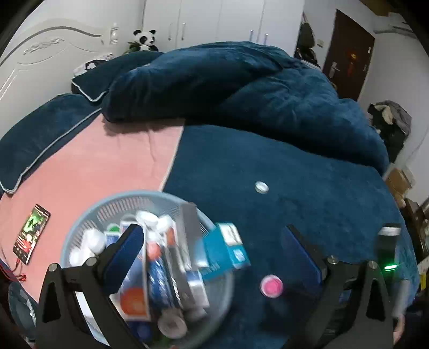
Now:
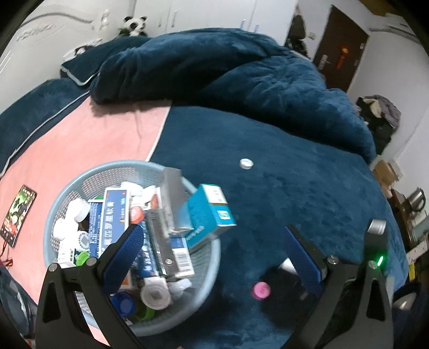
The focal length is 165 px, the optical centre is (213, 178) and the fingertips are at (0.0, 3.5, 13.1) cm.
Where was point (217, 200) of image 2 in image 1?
[233, 240]
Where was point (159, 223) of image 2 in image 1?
[176, 259]
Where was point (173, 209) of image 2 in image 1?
[189, 245]
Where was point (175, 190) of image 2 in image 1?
[190, 225]
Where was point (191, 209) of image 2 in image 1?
[207, 247]
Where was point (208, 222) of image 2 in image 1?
[224, 262]
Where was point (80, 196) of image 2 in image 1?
[96, 226]
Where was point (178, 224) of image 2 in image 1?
[194, 260]
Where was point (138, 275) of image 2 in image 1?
[155, 306]
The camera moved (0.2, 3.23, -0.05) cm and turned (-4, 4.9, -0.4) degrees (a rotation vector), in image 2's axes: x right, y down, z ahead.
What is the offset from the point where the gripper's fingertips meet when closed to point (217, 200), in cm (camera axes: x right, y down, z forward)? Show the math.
Match in image 1: (233, 240)
Lens distortion: too large to triangulate
Depth ≈ 17.9 cm
Right of the camera = (x − centre x) × depth ÷ focal length = (217 − 213) × 17.9 ÷ 165 = 0.4 cm
Down from the camera = (y − centre y) × depth ÷ focal length = (200 − 178) × 17.9 ÷ 165 = 2.4 cm
From the fingertips = (right, down, depth) − fingertips = (0.4, 2.4, 17.9) − (0.0, 3.5, 13.1) = (0.4, -1.1, 4.8) cm
If I closed now, would that point be between the fingertips? no
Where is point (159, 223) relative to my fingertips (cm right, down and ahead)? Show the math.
Match in image 1: (176, 259)
Lens distortion: too large to triangulate
Depth ≈ 17.8 cm
Right of the camera ≈ -6.3 cm
Down from the camera ≈ 5.2 cm
From the fingertips = (right, down, depth) − fingertips = (-6.3, 5.2, 17.8) − (0.0, 3.5, 13.1) = (-6.3, 1.7, 4.7) cm
If I closed now, would that point be between the fingertips? no
